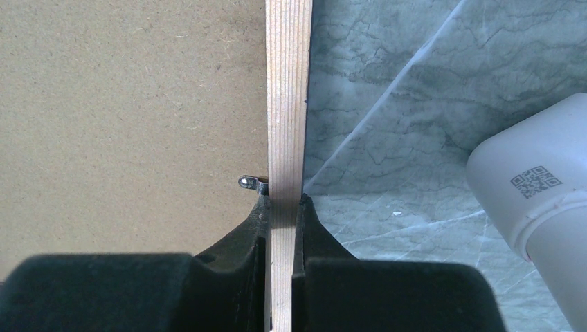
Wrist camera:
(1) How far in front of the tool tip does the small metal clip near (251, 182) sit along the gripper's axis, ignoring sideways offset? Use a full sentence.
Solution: The approach-axis offset between the TCP and the small metal clip near (251, 182) is 7 millimeters.
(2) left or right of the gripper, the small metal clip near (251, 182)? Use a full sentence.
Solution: The side of the gripper that the small metal clip near (251, 182) is on is the left.
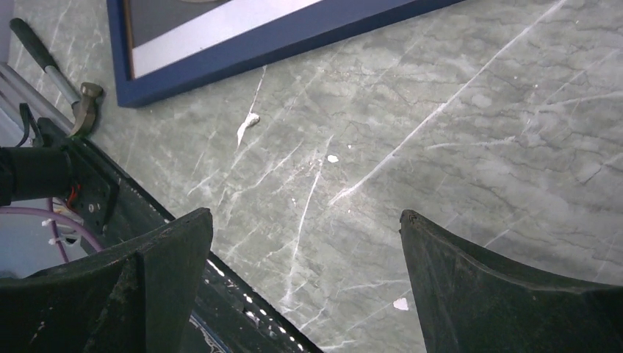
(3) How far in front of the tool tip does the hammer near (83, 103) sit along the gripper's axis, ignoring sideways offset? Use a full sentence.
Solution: The approach-axis offset between the TCP and the hammer near (83, 103) is 216 millimeters.
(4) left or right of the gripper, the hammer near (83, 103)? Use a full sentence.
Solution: The side of the gripper that the hammer near (83, 103) is on is the left.
